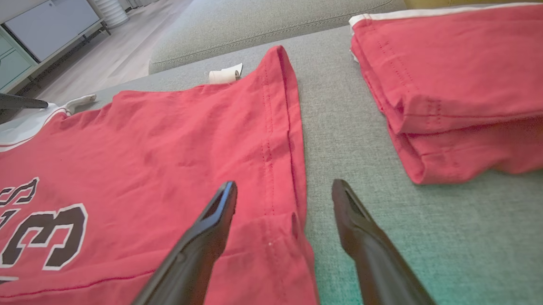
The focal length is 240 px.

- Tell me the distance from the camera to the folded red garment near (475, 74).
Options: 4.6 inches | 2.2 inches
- 4.6 inches
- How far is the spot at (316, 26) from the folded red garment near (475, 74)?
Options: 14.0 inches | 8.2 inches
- 14.0 inches
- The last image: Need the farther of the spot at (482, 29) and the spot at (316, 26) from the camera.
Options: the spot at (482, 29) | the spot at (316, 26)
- the spot at (316, 26)
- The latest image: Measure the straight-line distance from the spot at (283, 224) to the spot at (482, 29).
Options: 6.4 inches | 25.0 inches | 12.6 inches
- 6.4 inches
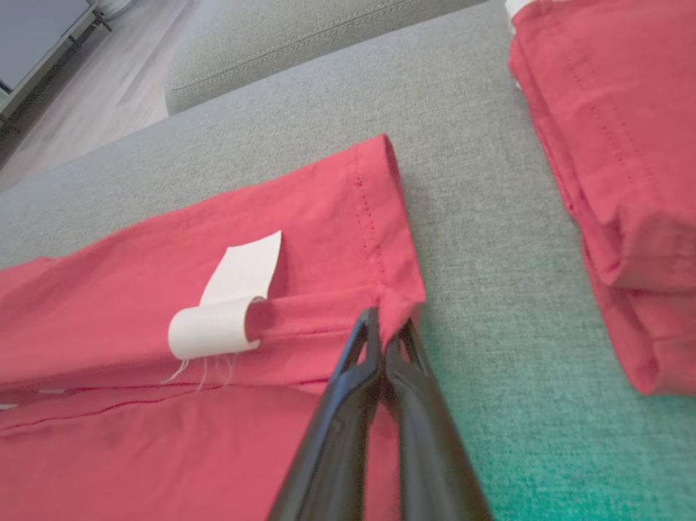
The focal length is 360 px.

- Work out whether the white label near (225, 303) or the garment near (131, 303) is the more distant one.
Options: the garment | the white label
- the garment
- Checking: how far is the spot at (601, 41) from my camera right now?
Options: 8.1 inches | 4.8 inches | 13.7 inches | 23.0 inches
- 4.8 inches
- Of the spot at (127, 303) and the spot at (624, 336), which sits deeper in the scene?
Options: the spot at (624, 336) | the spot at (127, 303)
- the spot at (127, 303)
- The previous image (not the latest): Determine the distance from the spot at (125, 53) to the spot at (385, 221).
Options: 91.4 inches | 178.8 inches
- 91.4 inches
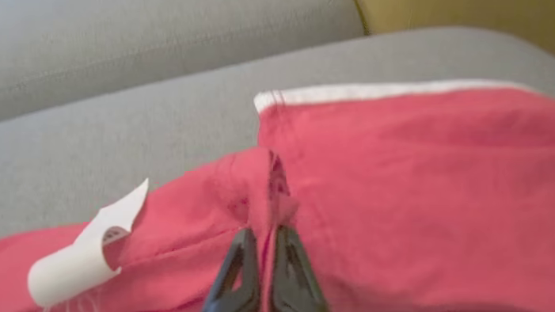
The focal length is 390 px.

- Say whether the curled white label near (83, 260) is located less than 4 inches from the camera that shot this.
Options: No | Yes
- No
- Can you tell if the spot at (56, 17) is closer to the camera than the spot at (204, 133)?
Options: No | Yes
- No
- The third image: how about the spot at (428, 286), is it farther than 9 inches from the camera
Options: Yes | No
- No
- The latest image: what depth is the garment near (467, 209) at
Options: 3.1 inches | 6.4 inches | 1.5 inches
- 6.4 inches
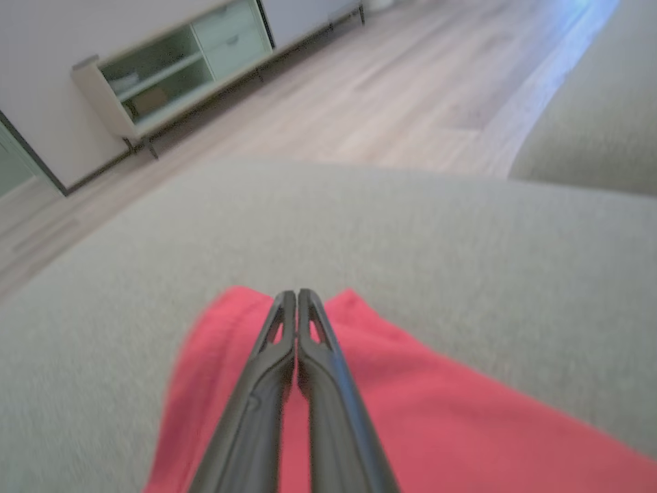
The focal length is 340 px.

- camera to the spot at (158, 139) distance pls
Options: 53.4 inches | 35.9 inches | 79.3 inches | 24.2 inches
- 79.3 inches
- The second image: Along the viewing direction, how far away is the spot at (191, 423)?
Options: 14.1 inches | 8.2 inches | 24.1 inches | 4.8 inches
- 4.8 inches
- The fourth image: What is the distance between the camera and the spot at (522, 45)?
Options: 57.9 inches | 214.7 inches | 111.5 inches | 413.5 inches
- 57.9 inches
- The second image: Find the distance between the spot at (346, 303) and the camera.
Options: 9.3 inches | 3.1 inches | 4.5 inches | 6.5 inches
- 4.5 inches
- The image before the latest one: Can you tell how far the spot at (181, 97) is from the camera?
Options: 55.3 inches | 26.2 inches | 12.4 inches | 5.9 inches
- 12.4 inches
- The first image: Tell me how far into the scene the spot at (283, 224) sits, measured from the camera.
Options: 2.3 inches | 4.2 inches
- 4.2 inches
